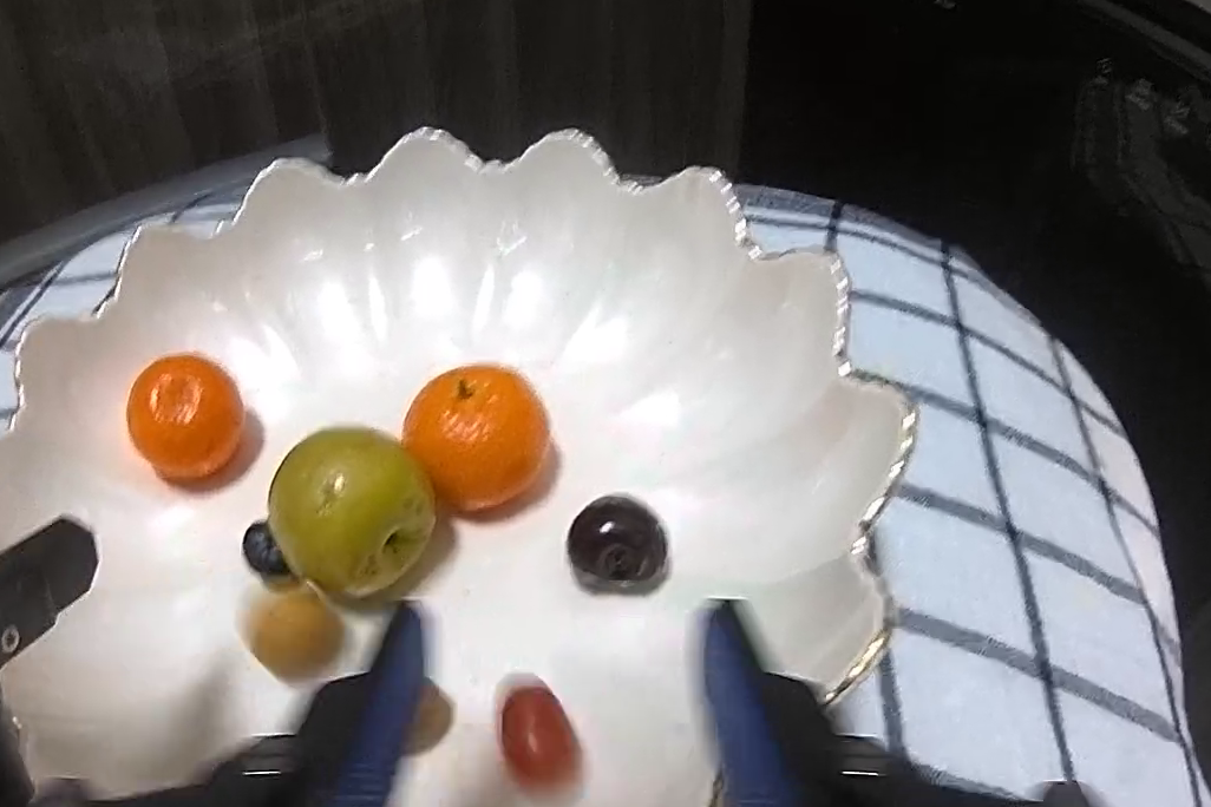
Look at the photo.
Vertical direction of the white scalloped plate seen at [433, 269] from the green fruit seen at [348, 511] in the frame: up
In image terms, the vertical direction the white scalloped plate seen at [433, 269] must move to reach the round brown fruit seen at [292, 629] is down.
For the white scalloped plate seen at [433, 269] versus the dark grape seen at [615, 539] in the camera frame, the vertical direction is up.
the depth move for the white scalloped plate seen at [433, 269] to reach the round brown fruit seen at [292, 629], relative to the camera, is closer
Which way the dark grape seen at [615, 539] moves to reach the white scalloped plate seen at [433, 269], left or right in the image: left.
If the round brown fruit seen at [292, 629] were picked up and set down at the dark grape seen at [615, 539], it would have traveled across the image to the right.
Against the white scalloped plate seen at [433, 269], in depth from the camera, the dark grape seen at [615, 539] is closer.
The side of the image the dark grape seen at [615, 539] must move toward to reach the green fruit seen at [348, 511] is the left.
